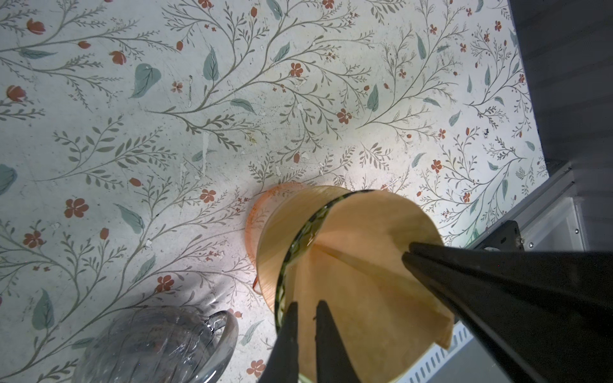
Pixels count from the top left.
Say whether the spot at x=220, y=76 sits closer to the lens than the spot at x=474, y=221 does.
yes
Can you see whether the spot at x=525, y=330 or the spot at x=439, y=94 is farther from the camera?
the spot at x=439, y=94
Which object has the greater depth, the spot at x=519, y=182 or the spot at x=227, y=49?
the spot at x=519, y=182
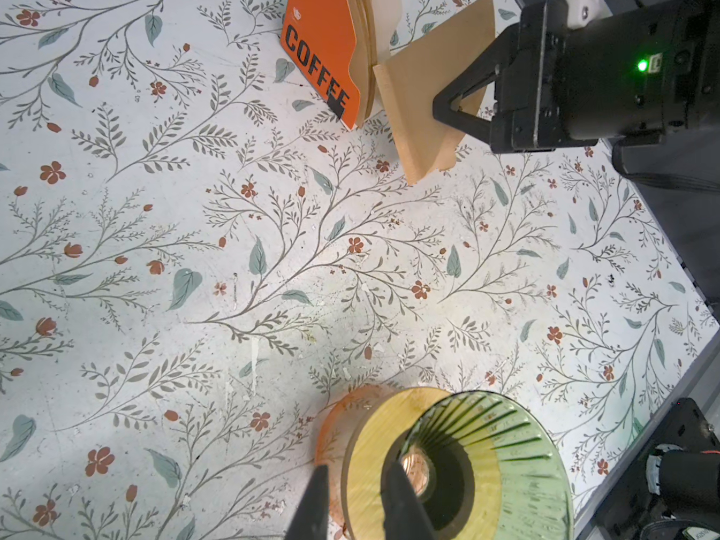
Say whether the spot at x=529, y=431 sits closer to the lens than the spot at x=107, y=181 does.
yes
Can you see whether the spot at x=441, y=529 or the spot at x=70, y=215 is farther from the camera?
the spot at x=70, y=215
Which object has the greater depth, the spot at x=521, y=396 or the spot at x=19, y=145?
the spot at x=521, y=396
